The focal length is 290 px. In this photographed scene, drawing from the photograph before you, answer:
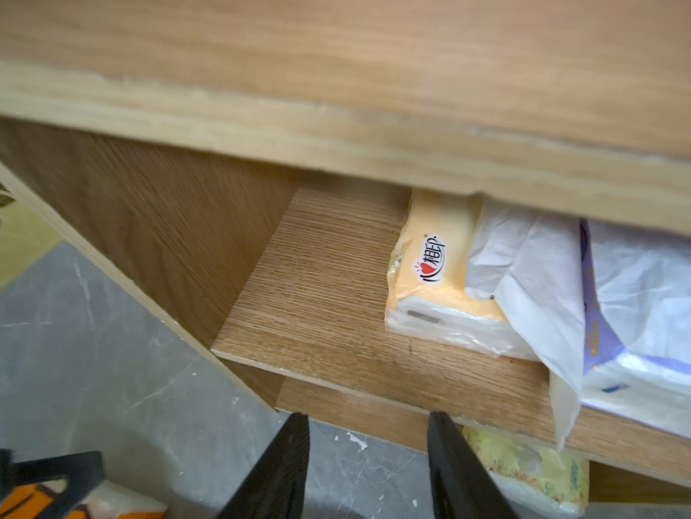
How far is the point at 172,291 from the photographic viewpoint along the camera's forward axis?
154 mm

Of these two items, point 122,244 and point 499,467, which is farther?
point 499,467

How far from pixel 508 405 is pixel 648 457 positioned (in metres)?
0.070

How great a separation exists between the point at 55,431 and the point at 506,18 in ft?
1.568

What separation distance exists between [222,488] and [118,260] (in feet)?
0.858

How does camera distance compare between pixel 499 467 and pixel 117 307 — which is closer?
pixel 499 467

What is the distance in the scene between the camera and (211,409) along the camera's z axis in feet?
1.073

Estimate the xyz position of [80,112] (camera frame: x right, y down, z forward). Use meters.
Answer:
(-0.051, -0.027, 0.060)

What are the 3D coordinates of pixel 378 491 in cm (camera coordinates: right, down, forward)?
(3.3, 20.7, 27.6)

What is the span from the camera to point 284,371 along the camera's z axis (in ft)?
0.581

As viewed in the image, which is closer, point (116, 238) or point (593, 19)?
point (593, 19)

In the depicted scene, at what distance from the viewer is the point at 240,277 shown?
0.681 feet

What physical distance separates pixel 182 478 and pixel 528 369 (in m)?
0.326

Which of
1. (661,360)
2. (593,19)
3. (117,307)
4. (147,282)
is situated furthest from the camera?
(117,307)

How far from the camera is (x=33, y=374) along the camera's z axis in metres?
0.359

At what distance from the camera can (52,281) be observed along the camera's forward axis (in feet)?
1.423

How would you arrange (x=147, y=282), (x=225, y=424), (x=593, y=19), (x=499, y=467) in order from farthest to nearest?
(x=225, y=424) → (x=499, y=467) → (x=147, y=282) → (x=593, y=19)

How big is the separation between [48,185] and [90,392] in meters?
0.349

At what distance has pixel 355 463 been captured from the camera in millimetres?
290

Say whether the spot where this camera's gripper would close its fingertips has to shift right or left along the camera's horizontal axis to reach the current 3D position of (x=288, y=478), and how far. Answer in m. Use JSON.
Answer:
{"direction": "left", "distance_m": 0.022}

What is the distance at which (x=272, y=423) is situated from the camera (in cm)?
31.5

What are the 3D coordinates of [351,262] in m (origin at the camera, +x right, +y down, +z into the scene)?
(0.006, 0.002, 0.219)

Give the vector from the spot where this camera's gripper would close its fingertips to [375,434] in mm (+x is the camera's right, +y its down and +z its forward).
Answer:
(24, 110, 191)

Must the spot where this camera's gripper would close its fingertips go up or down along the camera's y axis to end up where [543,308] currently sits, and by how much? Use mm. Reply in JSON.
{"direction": "up", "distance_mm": 31}

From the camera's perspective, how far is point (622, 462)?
0.458 ft

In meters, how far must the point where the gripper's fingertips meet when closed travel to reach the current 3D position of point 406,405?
0.079

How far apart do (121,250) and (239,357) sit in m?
0.088
